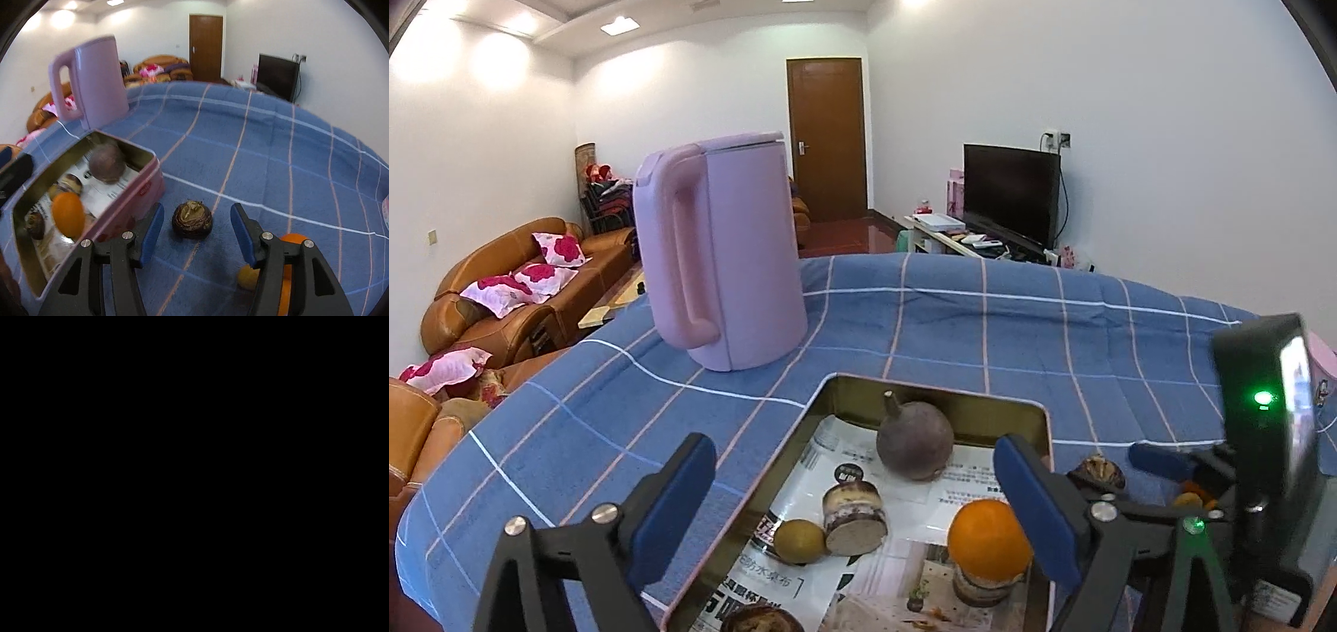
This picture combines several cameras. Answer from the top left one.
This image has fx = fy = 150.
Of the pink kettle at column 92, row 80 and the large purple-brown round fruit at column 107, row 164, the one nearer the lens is the large purple-brown round fruit.
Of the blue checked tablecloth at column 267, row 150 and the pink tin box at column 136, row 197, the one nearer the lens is the pink tin box.
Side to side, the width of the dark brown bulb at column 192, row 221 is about 3.6 centimeters.
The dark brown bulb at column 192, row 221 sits 12.2 centimeters from the camera.
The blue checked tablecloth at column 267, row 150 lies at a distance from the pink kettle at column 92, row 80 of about 36.4 centimeters.
